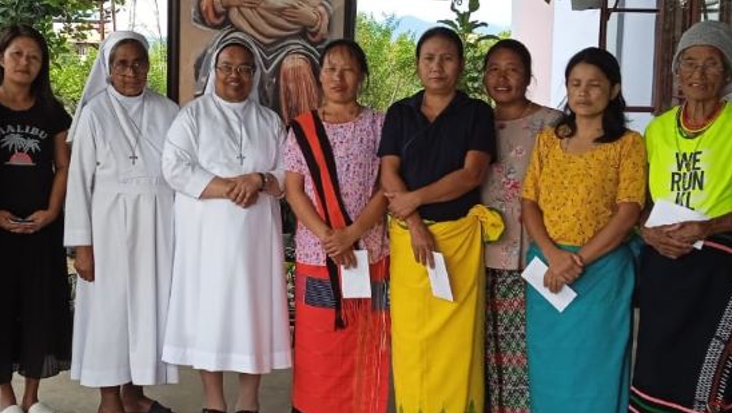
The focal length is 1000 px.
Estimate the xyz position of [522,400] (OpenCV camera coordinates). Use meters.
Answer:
(0.61, 0.76, 4.02)

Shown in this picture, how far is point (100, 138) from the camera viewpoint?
4050mm

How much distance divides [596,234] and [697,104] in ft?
1.84

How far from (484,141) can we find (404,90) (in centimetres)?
1102

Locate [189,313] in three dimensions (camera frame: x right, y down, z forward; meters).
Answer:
(-0.74, 0.44, 4.12)

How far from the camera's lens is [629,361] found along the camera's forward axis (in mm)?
3736

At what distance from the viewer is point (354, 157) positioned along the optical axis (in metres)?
3.98

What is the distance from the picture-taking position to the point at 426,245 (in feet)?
12.4

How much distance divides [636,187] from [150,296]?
1.97 metres

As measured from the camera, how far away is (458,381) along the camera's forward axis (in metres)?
3.92

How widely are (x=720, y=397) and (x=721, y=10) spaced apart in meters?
3.31

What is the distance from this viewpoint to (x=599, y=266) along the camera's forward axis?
3.63 meters

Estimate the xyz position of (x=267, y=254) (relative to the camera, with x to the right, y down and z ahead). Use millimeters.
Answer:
(-405, 198, 4103)

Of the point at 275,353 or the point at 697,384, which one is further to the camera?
the point at 275,353

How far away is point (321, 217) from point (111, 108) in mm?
995

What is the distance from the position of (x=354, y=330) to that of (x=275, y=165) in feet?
2.46

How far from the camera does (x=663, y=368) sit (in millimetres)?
3568

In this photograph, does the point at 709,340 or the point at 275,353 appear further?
the point at 275,353

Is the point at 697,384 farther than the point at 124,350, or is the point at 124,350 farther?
the point at 124,350

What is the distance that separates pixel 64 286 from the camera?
421cm

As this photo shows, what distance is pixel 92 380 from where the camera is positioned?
4115mm
